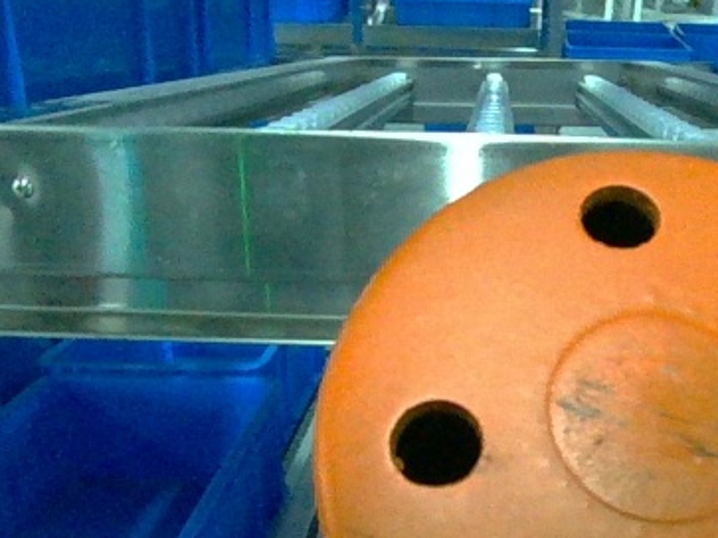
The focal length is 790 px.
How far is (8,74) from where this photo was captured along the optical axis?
51.9 cm

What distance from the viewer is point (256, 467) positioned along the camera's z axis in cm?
91.6

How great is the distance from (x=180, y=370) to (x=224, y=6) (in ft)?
1.488

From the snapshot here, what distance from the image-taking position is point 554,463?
2.76 inches

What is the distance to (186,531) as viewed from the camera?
71.0 cm

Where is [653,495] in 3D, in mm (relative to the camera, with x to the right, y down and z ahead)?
(26, 20, 67)

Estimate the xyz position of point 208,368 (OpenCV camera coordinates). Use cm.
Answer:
(-19.4, 13.3, 106.9)

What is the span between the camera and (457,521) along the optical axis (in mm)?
69

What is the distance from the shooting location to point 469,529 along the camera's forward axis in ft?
0.225

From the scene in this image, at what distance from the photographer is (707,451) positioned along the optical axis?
6.8cm

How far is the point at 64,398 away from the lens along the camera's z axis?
43.03 inches

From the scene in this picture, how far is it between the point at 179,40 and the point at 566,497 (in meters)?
0.807

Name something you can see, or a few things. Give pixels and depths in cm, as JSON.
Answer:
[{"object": "orange cap", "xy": [667, 479], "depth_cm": 6.7}]
